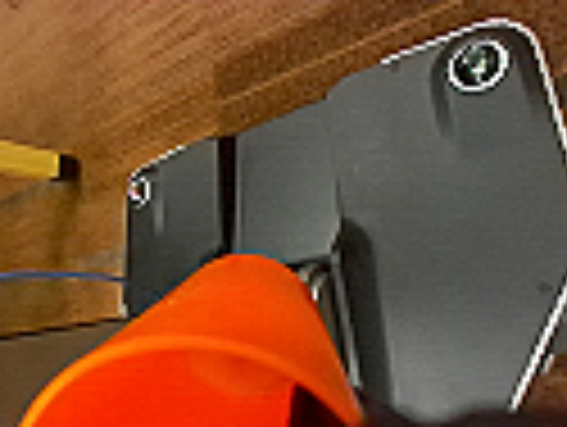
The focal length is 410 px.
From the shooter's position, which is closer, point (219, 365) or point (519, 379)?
point (219, 365)

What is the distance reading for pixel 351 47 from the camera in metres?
0.824

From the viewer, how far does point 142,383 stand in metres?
0.134

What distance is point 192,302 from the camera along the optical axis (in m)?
0.133

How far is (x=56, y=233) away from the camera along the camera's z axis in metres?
1.345

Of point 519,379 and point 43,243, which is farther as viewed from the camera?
point 43,243

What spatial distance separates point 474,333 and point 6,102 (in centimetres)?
183.6

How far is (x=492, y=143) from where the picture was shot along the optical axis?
0.414m

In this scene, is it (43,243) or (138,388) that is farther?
(43,243)

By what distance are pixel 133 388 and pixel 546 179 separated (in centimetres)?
39.4

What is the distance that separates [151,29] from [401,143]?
0.942 meters

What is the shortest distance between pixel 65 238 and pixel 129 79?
0.558 m

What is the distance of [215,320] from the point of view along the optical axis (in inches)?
4.49

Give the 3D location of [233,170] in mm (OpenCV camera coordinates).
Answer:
(-79, -68, 642)

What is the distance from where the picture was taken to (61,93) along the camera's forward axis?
54.07 inches

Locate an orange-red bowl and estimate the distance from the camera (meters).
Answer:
(219, 342), 0.099 meters

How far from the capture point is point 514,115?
0.408 meters

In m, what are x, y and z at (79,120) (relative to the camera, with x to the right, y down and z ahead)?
(-0.665, -0.304, 1.308)
